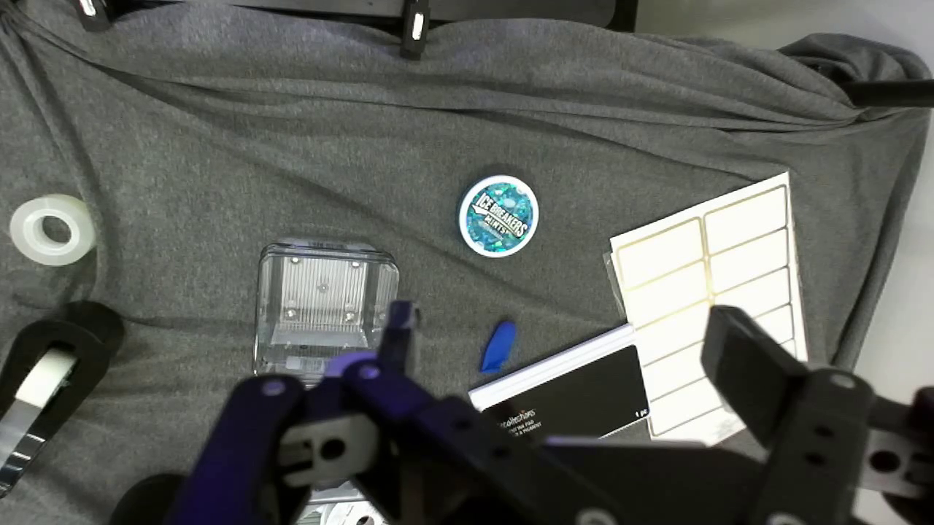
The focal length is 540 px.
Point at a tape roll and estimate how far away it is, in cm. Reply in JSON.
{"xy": [53, 254], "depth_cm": 41.3}
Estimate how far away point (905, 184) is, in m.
0.631
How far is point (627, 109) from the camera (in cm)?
50.5
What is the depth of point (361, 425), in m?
0.111
